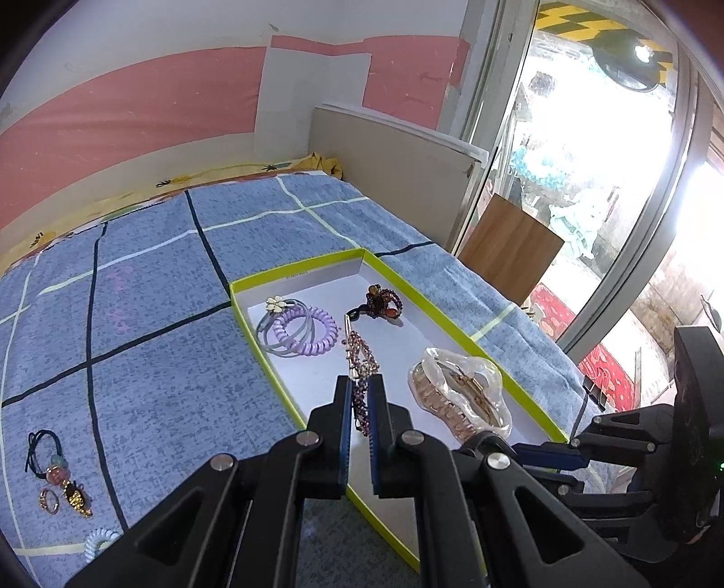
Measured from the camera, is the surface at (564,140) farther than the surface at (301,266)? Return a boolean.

true

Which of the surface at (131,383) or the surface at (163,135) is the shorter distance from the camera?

the surface at (131,383)

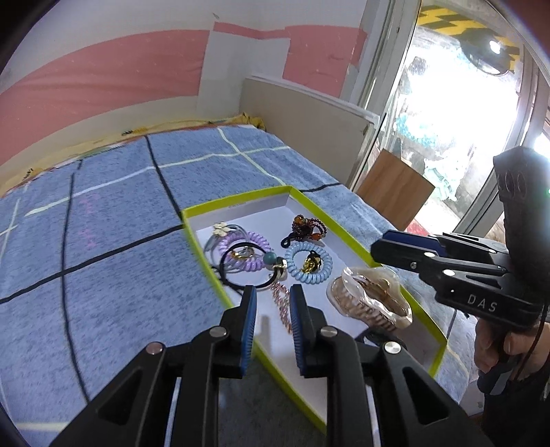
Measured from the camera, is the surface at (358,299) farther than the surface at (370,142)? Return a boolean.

false

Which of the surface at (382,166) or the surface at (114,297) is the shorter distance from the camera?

the surface at (114,297)

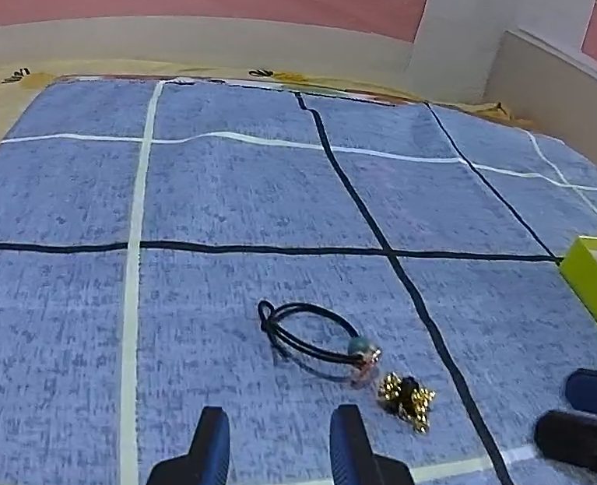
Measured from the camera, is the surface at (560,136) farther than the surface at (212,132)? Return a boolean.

true

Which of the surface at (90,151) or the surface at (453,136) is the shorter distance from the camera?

the surface at (90,151)

